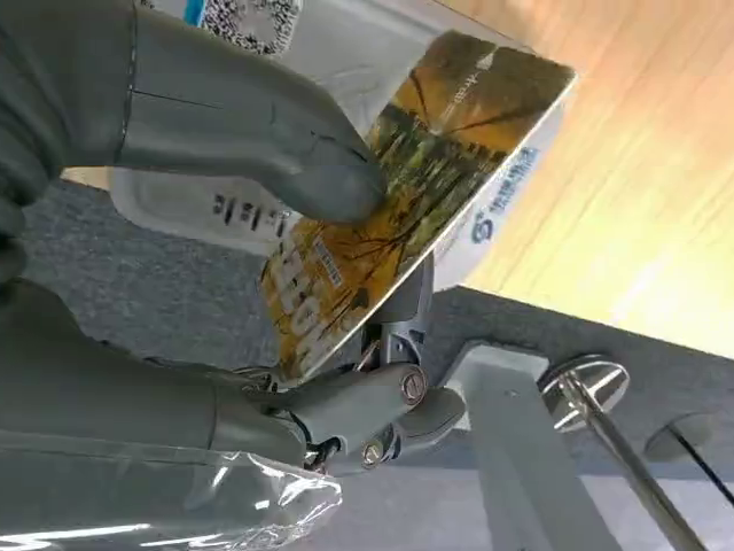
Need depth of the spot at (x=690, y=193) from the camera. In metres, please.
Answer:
Measured from the camera, the spot at (x=690, y=193) is 0.214 metres away.
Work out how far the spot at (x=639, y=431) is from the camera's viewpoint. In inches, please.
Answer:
The camera sees the spot at (x=639, y=431) at a depth of 70.6 inches.
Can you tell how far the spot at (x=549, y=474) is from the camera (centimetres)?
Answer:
The camera is separated from the spot at (x=549, y=474) by 108.8 centimetres.
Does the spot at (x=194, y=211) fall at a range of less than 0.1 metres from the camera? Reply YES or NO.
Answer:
NO.
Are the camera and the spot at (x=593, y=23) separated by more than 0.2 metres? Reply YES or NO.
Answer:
NO.
